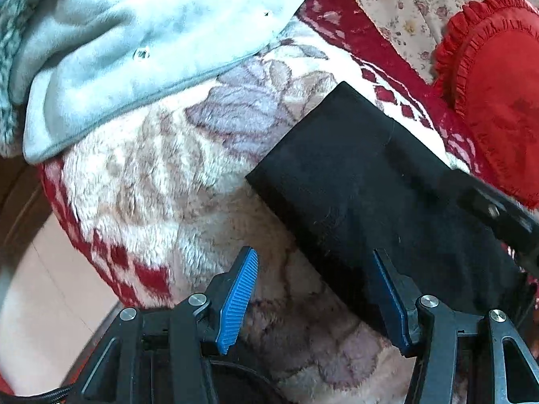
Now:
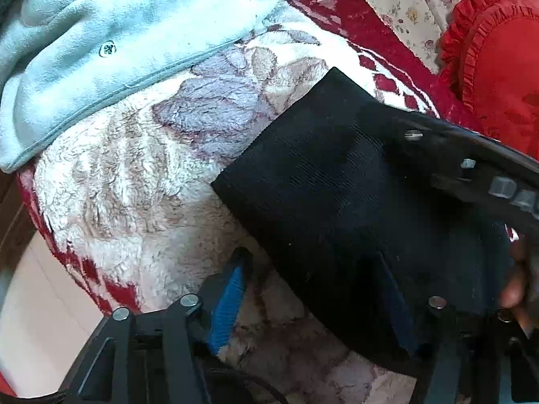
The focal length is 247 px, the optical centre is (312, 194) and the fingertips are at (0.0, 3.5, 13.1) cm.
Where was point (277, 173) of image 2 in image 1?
[302, 168]
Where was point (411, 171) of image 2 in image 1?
[408, 169]
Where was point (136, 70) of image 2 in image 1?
[170, 75]
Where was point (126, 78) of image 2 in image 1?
[160, 81]
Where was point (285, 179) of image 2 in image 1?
[309, 173]
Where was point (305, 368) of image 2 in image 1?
[321, 340]
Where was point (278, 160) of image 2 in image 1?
[302, 158]
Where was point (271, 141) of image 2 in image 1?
[293, 142]
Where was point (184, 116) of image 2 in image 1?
[216, 119]
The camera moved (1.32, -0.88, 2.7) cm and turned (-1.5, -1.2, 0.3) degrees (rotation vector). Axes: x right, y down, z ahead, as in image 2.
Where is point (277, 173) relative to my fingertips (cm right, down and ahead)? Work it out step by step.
Match in image 1: (302, 168)
Lens distortion: small
With the camera's turn undone = (302, 168) rotated by (1.5, 1.2, -0.3) degrees = (307, 162)
Parallax in x = 307 - 277 = 30 px
Pixels from centre = 307 - 312 = -5 px
Depth = (focal length * move right - pixels from centre * move ahead) / parallax = (247 * 1.32 - (-5) * 2.7) / 30 = (326.04 - (-13.5)) / 30 = 339.54 / 30 = 11.3 cm
Right of the camera = (x - centre x) * depth / focal length = (277 - 312) * 11.3 / 247 = -1.6 cm
Down from the camera = (y - centre y) * depth / focal length = (173 - 194) * 11.3 / 247 = -1.0 cm
From the fingertips = (right, down, depth) - fingertips = (-1.6, -1.0, 11.3) - (0.0, 3.5, 13.1) = (-1.6, -4.5, -1.8) cm
If I closed now, would that point be between the fingertips? no
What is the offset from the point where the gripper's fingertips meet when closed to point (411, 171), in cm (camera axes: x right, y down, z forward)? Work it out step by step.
Match in image 1: (408, 169)
Lens distortion: small
With the camera's turn undone = (408, 169) rotated by (1.5, 1.2, -0.3) degrees = (414, 162)
Parallax in y = 162 - 171 = -9 px, too small to triangulate
Depth ~ 13.9 cm
Right of the camera ~ 5.9 cm
Down from the camera ~ -1.4 cm
From the fingertips = (right, down, depth) - fingertips = (5.9, -1.4, 13.9) - (0.0, 3.5, 13.1) = (5.9, -4.9, 0.8) cm
If I closed now, would that point be between the fingertips? no
